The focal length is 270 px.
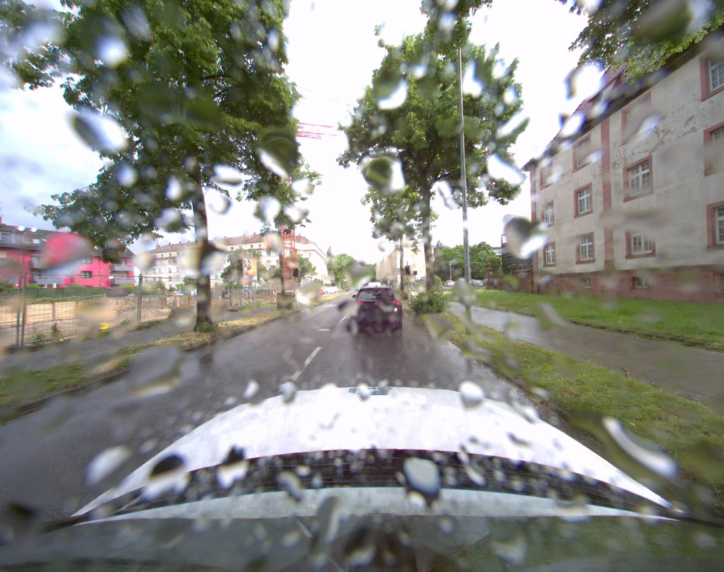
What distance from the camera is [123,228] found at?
278 inches

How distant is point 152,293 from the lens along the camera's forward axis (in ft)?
205

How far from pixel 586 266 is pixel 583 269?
12.1 inches

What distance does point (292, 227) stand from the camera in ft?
54.3

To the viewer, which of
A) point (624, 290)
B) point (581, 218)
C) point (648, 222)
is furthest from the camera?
point (581, 218)

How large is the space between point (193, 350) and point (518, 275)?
28312 millimetres

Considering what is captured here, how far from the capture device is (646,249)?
16.3 m

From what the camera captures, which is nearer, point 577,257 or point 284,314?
point 284,314

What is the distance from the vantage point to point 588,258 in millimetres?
18879

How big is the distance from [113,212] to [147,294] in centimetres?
7028

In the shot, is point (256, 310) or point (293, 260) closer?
point (256, 310)

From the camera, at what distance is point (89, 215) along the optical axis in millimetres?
6994

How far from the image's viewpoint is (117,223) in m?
7.01

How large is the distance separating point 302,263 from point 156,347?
48.8 m

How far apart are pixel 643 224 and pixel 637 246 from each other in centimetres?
128

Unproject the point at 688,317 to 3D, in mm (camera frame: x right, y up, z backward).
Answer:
(8995, -920, -7572)

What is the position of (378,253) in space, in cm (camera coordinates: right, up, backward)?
(124, 343, -3063)

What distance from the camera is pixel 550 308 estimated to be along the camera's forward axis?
1162 cm

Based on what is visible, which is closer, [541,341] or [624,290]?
[541,341]

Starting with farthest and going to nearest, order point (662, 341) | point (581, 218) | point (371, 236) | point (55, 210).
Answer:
point (371, 236)
point (581, 218)
point (55, 210)
point (662, 341)

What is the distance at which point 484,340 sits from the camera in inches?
269

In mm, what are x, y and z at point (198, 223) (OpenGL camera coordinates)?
(-5655, 2006, -9062)

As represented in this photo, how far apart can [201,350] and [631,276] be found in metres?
21.7
